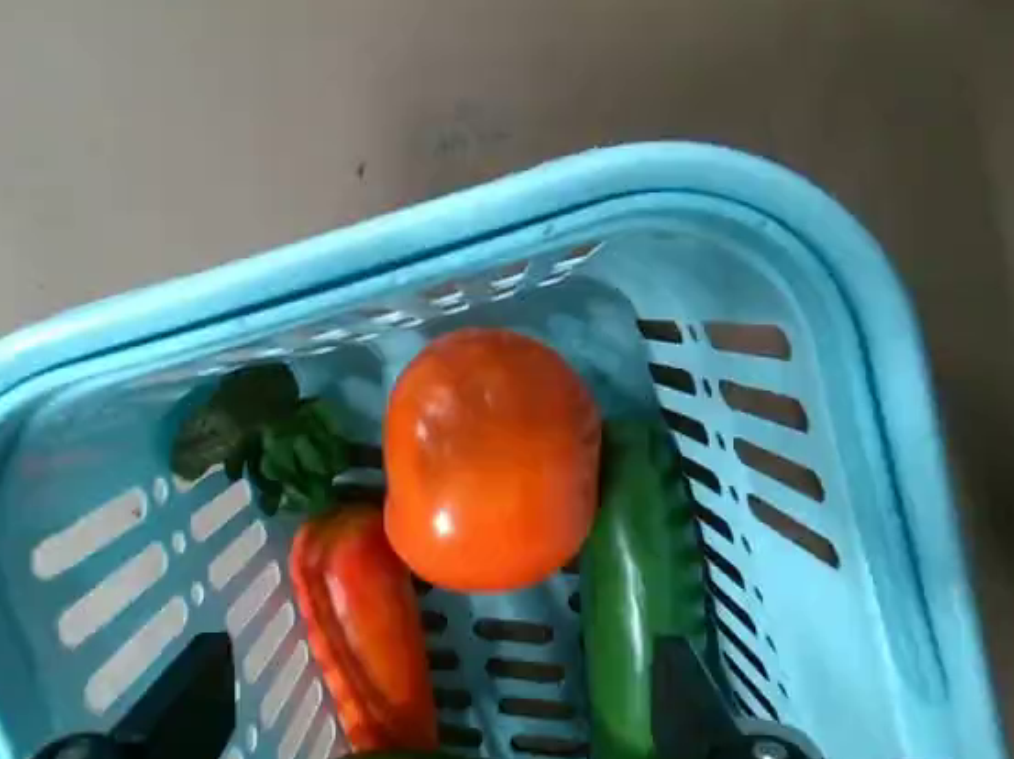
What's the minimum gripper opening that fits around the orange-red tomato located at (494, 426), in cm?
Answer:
about 6.6 cm
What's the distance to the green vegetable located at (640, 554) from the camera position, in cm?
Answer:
about 25.0 cm
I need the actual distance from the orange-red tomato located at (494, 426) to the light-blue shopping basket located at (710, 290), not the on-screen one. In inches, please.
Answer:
about 2.8 in
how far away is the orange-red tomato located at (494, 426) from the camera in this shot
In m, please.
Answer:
about 0.204 m
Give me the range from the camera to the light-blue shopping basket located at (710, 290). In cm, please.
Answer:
about 17.5 cm
